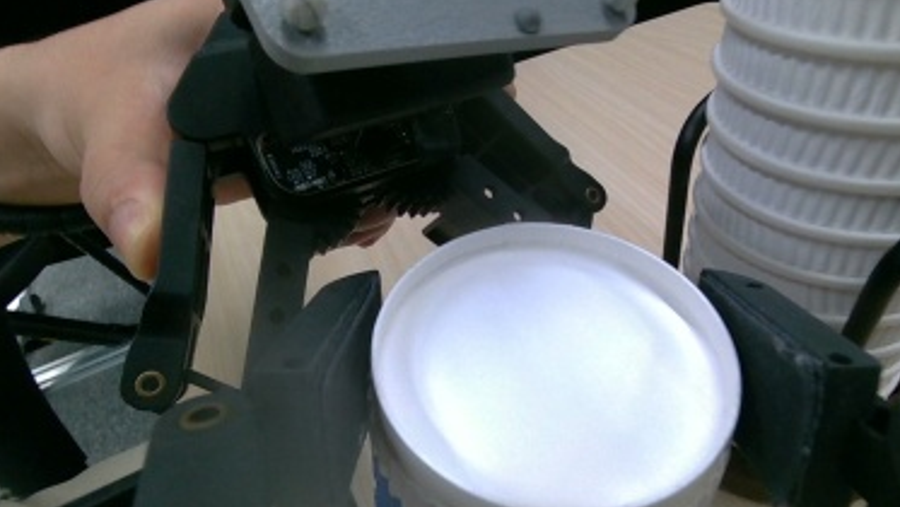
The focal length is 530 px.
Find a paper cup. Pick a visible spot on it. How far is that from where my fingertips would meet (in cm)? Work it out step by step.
Where the fingertips would meet: at (532, 305), depth ≈ 11.2 cm
Paper cup: at (553, 358), depth ≈ 7.5 cm
Forward = object depth − fingertip depth = 7.5 − 11.2 = -3.7 cm
Right of the fingertips ≈ 0.0 cm
Down from the fingertips ≈ 0.5 cm
Distance = √(forward² + right² + down²) = √((-3.7)² + 0.0² + 0.5²) = 3.7 cm
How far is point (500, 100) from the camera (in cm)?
14.4
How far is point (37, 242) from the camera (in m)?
0.353
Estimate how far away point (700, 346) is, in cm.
7.8
